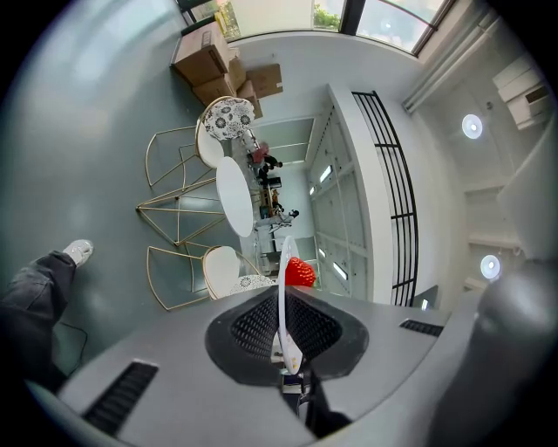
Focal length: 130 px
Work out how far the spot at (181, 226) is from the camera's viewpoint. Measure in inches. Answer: 38.5in.
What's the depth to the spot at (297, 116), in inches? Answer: 122.1in.
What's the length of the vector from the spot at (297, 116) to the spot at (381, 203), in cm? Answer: 314.9cm.
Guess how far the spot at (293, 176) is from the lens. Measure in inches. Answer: 235.2in.
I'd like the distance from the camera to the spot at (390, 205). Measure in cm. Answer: 212.8cm.
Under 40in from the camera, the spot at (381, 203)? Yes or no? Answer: No.
